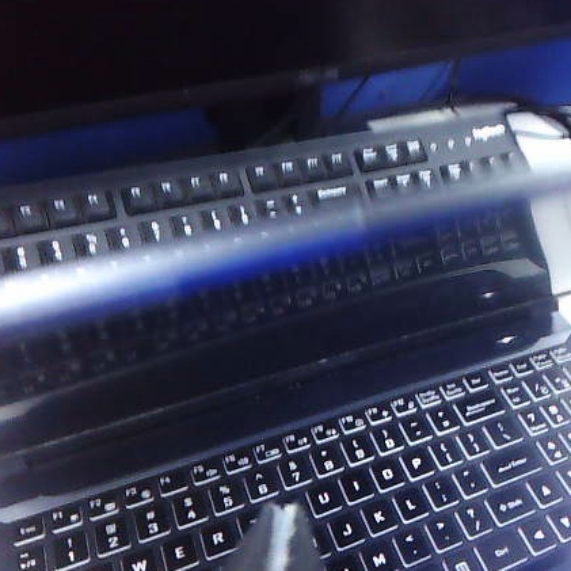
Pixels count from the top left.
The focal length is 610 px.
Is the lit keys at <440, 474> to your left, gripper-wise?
Nope

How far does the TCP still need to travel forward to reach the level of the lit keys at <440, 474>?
6.9 inches

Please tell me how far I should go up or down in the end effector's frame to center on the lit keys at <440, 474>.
Down: 7.2 inches

